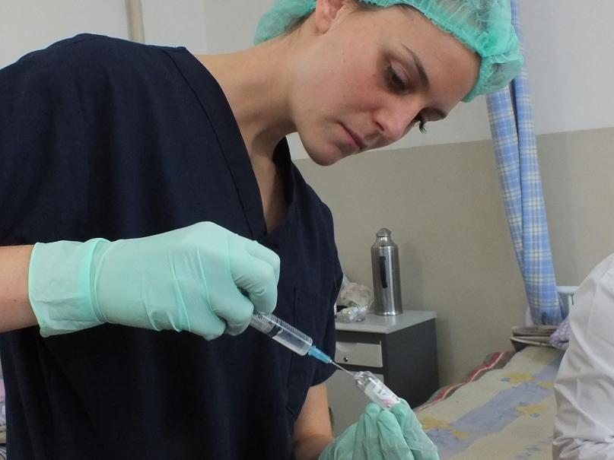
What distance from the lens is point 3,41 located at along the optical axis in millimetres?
2661

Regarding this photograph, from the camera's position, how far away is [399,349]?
2580mm

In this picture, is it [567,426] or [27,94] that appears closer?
[27,94]

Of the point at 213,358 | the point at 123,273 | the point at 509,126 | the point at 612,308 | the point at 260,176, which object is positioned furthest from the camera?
the point at 509,126

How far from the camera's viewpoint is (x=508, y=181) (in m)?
2.35

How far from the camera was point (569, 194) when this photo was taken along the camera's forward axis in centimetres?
252

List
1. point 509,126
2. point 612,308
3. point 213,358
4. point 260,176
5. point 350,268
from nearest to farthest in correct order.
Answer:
1. point 213,358
2. point 260,176
3. point 612,308
4. point 509,126
5. point 350,268

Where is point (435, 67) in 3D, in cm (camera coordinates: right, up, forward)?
(17, 21, 89)

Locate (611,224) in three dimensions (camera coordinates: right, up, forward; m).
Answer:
(1.07, 0.02, 2.45)

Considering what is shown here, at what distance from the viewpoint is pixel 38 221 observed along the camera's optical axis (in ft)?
2.34

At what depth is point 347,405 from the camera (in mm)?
2641

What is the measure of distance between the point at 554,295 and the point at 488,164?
0.57 m

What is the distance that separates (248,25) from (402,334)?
1.67m

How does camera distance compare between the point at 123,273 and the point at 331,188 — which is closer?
the point at 123,273

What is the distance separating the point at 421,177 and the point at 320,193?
519 millimetres

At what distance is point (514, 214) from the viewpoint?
237 centimetres

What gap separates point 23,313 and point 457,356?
2.38 m

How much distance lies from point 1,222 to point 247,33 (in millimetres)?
2775

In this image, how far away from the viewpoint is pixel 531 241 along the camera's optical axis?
2.35m

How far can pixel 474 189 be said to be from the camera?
2698 mm

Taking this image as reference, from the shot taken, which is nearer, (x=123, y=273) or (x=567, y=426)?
(x=123, y=273)

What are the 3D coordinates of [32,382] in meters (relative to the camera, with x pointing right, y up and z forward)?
(-0.32, -0.18, 0.80)

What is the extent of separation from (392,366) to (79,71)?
2.00 metres
